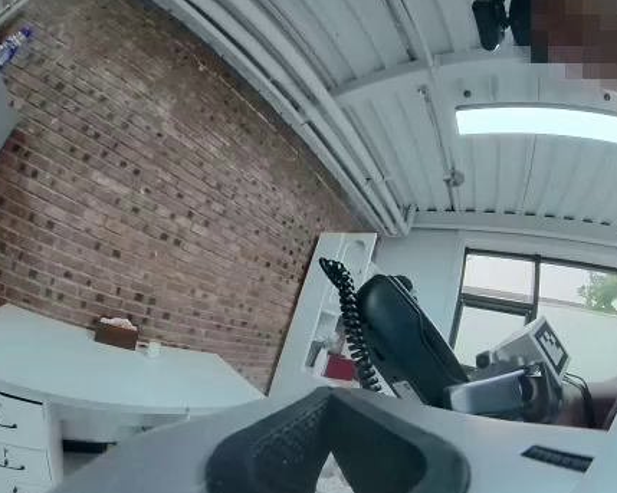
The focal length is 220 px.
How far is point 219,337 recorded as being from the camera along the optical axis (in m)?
1.34

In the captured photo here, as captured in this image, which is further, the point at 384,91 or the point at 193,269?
the point at 384,91

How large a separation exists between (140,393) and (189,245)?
2.788ft

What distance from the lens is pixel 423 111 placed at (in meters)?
1.58

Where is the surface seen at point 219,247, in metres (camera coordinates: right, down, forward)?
(-0.576, 0.001, 1.372)

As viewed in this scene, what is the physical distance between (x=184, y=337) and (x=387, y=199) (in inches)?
84.68

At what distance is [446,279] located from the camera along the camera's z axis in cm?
228.6

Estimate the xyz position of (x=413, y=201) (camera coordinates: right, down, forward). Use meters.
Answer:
(1.383, -0.625, 2.722)

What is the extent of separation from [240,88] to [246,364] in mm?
2047

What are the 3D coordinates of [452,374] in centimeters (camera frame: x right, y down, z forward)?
(12.2, 10.6, 14.1)

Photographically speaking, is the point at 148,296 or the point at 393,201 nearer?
the point at 148,296

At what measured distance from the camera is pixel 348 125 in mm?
1561

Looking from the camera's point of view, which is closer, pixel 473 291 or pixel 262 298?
pixel 262 298

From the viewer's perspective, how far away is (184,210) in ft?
3.96

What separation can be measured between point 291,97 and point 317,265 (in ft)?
4.42

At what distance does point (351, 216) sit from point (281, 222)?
1059 millimetres

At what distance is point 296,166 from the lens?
6.099 feet

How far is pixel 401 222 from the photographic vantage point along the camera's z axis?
98.08 inches

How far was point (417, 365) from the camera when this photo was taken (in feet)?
0.47

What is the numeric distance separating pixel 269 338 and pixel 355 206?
1.78 metres

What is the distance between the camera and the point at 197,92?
3.931 feet

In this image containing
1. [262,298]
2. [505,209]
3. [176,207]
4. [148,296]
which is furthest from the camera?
[505,209]

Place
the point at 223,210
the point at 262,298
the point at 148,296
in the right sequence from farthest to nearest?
the point at 262,298 → the point at 223,210 → the point at 148,296
